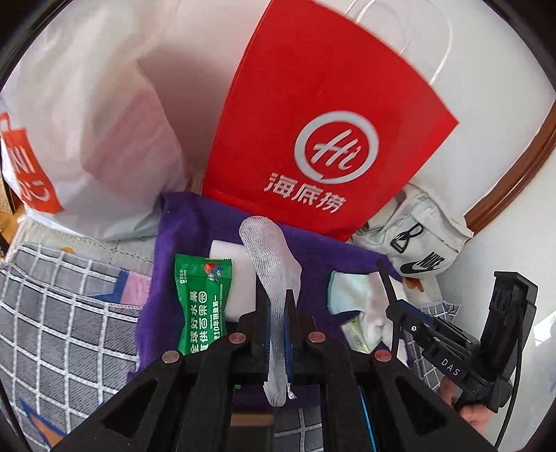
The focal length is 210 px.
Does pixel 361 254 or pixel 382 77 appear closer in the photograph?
pixel 382 77

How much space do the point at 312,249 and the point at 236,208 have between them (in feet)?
0.389

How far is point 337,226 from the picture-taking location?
286 millimetres

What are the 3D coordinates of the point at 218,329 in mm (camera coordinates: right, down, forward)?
(-49, 75, 168)

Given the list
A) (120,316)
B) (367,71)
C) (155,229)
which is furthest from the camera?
(155,229)

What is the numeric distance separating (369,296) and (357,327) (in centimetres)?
4.2

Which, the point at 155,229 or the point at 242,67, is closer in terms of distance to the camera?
the point at 242,67

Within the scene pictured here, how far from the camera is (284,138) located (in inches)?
7.05

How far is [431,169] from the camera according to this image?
1.119 ft

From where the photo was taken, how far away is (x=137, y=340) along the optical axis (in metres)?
0.135

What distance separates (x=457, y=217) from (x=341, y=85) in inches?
14.63

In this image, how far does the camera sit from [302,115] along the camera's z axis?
0.158 meters

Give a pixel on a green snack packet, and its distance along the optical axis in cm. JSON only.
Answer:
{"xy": [201, 306], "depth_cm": 17.4}

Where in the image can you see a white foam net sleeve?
(274, 274)

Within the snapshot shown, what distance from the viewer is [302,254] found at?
29.2 cm

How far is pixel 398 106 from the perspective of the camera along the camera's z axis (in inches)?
5.58

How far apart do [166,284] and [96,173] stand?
112 mm

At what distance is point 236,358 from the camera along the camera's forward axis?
0.228 ft

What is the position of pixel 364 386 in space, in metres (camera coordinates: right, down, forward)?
(0.033, 0.053, 0.060)
